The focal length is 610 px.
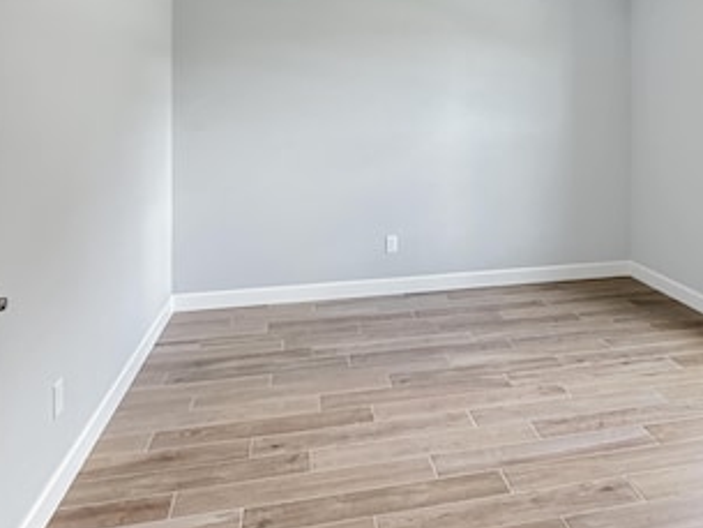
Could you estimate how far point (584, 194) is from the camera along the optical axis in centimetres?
453

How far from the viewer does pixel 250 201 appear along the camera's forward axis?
14.3 feet

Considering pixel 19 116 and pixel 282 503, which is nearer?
pixel 19 116

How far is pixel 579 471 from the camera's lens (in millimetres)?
2305

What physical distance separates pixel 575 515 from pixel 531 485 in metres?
0.21

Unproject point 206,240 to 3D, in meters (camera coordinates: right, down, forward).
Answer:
(-0.94, -0.20, 4.38)

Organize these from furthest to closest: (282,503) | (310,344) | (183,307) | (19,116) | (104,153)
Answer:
(183,307) > (310,344) > (104,153) > (282,503) > (19,116)

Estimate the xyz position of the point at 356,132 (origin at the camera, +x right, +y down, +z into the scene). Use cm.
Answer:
(6, -95, 431)

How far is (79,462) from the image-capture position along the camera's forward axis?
8.54 ft

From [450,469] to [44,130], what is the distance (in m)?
1.83

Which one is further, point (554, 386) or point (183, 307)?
point (183, 307)

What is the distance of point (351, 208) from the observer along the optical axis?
4.42 meters

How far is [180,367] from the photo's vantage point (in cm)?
351

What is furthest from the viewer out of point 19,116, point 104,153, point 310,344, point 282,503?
point 310,344

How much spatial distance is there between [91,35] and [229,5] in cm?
178

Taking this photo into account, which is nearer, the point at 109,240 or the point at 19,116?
the point at 19,116

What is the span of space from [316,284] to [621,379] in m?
2.21

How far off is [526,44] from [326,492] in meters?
3.38

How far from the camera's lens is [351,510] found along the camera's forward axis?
87.7 inches

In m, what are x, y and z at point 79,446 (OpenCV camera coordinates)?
(-0.97, 0.64, 2.60)

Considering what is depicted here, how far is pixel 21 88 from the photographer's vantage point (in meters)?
1.92

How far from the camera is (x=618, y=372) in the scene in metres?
3.07

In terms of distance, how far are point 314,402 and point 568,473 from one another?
3.92ft
